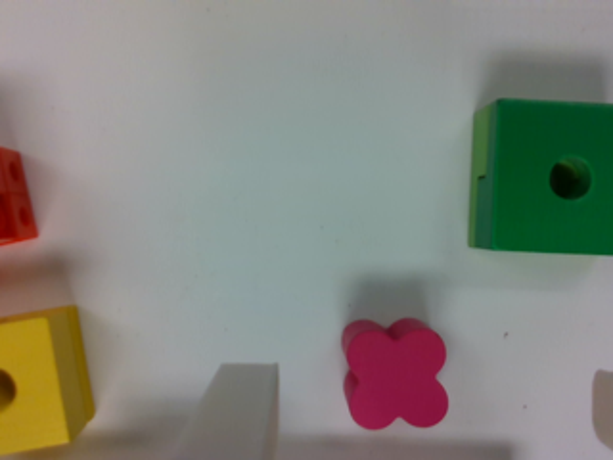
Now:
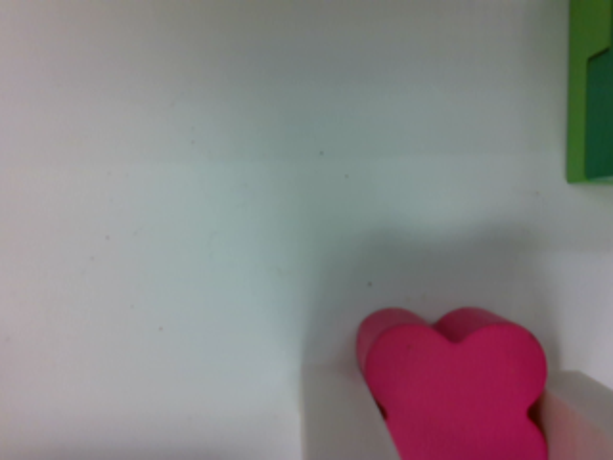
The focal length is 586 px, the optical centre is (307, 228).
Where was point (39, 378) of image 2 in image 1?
[154, 356]
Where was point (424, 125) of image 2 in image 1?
[383, 211]
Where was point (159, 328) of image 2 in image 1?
[225, 328]
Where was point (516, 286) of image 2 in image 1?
[436, 307]
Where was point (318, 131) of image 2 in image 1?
[320, 213]
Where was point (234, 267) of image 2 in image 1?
[269, 293]
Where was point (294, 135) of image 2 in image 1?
[305, 215]
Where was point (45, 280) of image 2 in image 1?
[159, 299]
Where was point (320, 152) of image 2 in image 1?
[321, 226]
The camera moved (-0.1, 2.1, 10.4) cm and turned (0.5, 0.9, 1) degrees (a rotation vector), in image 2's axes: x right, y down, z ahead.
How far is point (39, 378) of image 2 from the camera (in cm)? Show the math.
Same point in image 1: (154, 356)
Lens distortion: small
Corrected for the turn = (154, 356) rotated by (-0.5, -0.9, -1) degrees = (146, 365)
Disparity in x = 146 - 39 = 107 px
Pixels from centre = 146 - 307 = -161 px
Depth = (focal length × move right - pixels from centre × move ahead) / disparity = (586 × (-0.1) - (-161) × 10.4) / 107 = (-58.6 - (-1674.4)) / 107 = 1615.8 / 107 = 15.1 cm
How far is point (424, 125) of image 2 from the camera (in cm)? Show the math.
Same point in image 1: (383, 211)
Lens distortion: small
Corrected for the turn = (383, 211) rotated by (-0.5, -0.9, -1) degrees = (373, 215)
Disparity in y = 215 - 125 = 90 px
Pixels from centre = 215 - 228 = -13 px
Depth = (focal length × move down - pixels from centre × move ahead) / disparity = (586 × 2.1 - (-13) × 10.4) / 90 = (1230.6 - (-135.2)) / 90 = 1365.8 / 90 = 15.2 cm
